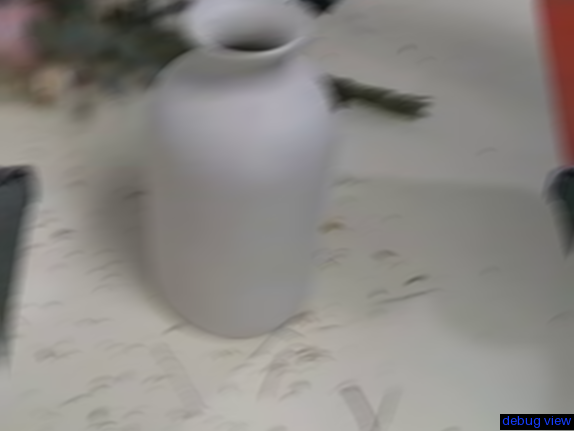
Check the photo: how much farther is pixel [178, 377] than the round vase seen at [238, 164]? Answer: 2.0 in behind.
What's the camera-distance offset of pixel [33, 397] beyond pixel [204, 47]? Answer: Approximately 1.9 in.
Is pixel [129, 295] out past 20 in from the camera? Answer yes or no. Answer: no
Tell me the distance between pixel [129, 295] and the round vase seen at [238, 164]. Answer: I get 4.2 in.
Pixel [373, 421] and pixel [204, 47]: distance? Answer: They're about 6.3 in apart.
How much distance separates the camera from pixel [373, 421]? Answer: I'd estimate 12.7 in.
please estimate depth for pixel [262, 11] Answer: Its depth is about 11.4 in.
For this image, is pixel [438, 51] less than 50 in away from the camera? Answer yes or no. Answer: yes
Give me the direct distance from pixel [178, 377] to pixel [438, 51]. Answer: Straight line: 11.6 in.
